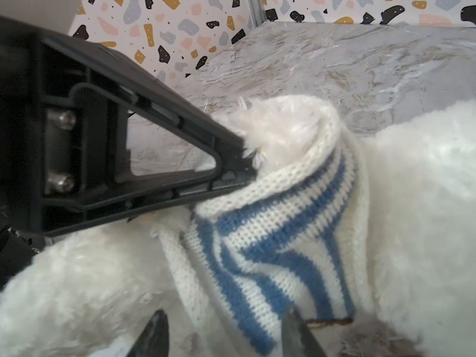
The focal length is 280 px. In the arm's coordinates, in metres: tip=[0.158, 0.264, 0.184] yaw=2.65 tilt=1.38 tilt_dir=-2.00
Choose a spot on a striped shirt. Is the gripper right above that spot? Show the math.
Striped shirt: pixel (267, 245)
Where the gripper would land: below the image
Gap right in the image ≈ 0.020 m
Gap up in the image ≈ 0.018 m
Image right, in the arm's axes = (cos(yaw), sin(yaw)) = (cos(2.65), sin(2.65)) = (-0.882, 0.472)
Image up, in the arm's axes = (-sin(yaw), cos(yaw)) = (-0.472, -0.882)
Move = gap right × image right + gap up × image up = 0.020 × (-0.882, 0.472) + 0.018 × (-0.472, -0.882) = (-0.026, -0.006) m
New position = tip + move = (0.158, 0.264) + (-0.026, -0.006) = (0.132, 0.258) m
Distance to move = √((-0.026)² + (-0.006)²) = 0.027 m
Lined up (within 0.02 m)? 0.027 ≥ 0.02, so no
